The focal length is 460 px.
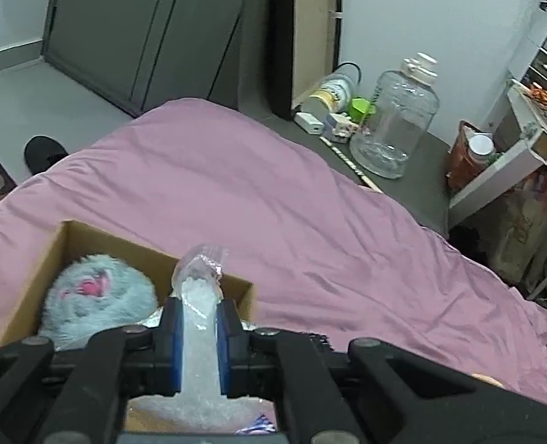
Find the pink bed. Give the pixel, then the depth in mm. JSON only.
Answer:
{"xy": [299, 209], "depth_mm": 558}

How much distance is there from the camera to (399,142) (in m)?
0.751

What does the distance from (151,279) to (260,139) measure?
0.356 meters

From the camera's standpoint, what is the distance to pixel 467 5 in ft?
2.880

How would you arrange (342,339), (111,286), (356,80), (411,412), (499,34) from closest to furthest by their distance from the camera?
1. (411,412)
2. (111,286)
3. (342,339)
4. (499,34)
5. (356,80)

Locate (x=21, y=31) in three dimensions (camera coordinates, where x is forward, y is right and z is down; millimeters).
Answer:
(1263, -825, -642)

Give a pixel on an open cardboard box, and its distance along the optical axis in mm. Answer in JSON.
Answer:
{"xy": [83, 237], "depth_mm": 308}

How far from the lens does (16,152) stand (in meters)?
1.052

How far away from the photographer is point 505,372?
0.485m

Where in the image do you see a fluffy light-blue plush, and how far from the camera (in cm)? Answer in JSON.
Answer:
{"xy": [99, 298], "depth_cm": 28.9}

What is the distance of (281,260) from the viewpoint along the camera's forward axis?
1.625 feet

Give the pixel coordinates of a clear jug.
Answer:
(394, 123)

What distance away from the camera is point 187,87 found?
126.6 centimetres

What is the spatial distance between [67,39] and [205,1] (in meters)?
0.567

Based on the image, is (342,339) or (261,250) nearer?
(342,339)

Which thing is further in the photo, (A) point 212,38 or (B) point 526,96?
(A) point 212,38

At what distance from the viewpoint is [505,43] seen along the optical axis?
2.894 feet

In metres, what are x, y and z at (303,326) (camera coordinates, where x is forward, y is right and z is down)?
(0.435, 0.030, 0.100)

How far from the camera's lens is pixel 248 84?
2.490 ft

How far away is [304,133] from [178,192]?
1.197 ft

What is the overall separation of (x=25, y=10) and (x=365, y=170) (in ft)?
3.995
